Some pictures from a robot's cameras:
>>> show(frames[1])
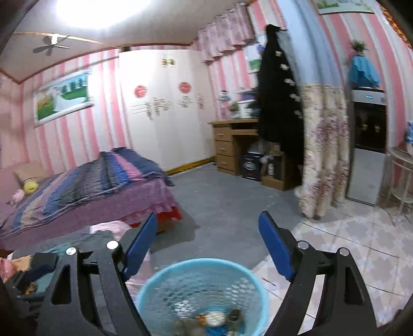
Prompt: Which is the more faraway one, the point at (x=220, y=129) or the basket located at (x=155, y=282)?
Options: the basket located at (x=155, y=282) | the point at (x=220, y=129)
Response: the point at (x=220, y=129)

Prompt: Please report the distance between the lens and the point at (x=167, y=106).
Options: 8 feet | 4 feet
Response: 8 feet

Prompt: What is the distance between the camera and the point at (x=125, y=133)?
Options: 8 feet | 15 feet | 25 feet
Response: 8 feet

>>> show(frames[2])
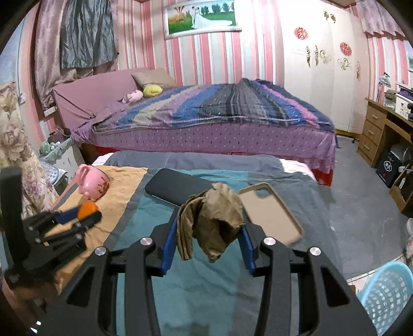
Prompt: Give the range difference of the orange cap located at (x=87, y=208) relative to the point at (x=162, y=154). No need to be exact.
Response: -1 foot

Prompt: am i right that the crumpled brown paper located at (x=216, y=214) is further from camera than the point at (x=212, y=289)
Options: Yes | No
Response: No

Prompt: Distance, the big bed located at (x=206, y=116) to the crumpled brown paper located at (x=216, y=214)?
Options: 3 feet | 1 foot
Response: 3 feet

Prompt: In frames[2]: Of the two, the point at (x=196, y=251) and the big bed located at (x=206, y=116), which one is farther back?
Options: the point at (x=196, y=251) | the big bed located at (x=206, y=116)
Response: the big bed located at (x=206, y=116)

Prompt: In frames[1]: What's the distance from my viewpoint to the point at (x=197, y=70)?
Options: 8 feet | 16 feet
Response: 8 feet

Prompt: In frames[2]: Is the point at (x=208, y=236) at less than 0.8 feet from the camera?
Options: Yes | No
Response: Yes

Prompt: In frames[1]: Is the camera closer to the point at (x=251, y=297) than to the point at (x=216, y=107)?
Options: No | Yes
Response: Yes

